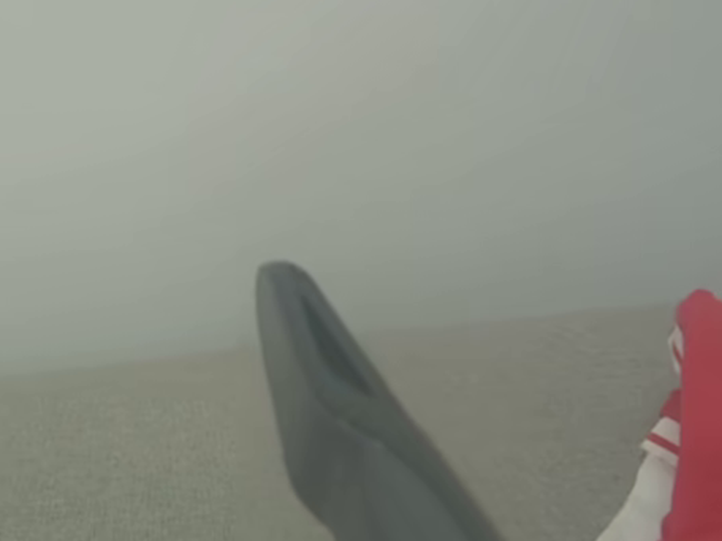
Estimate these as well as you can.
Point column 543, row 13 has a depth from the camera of 61.5 cm.
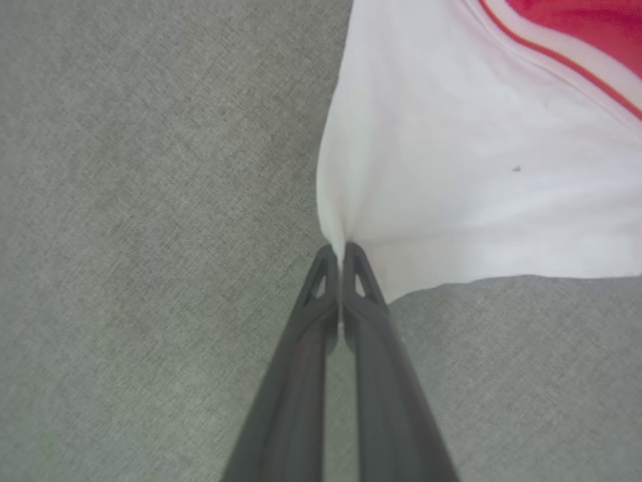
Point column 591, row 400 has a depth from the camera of 13.1 cm.
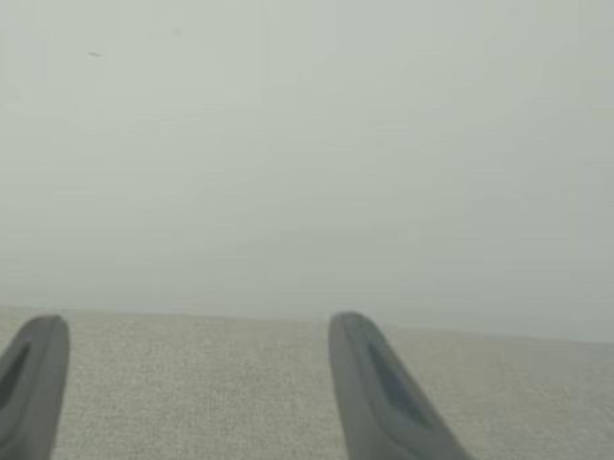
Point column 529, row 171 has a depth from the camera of 67.3 cm.
